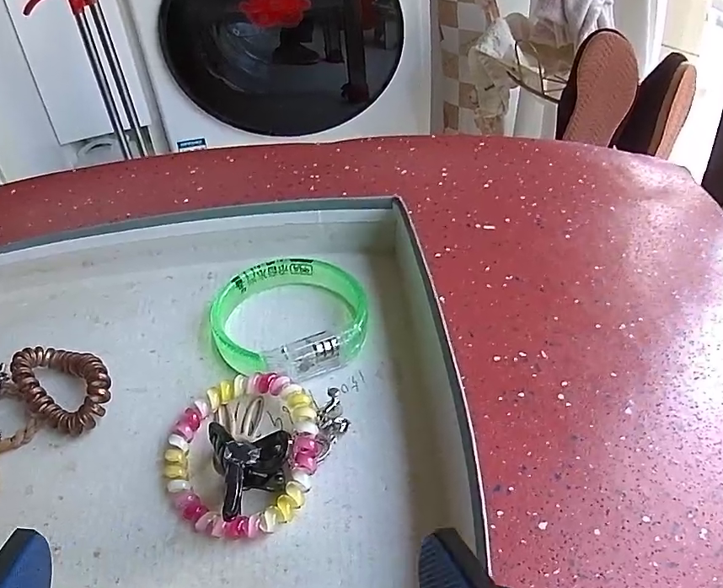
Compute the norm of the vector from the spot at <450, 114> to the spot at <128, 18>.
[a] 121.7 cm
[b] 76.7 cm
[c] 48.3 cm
[b]
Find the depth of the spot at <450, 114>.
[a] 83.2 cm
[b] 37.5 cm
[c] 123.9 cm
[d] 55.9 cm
[c]
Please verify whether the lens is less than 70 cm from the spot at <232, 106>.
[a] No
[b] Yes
[a]
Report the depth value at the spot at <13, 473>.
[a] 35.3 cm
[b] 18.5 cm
[b]
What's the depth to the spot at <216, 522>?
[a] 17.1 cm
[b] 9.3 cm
[a]
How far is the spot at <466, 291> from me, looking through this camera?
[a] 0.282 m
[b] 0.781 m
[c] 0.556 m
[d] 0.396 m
[a]
